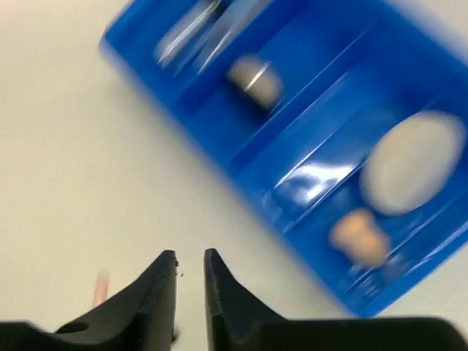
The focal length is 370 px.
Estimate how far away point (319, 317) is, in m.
0.356
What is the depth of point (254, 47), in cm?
36.9
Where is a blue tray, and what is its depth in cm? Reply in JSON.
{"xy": [357, 67], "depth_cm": 35.2}
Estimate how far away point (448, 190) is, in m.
0.329
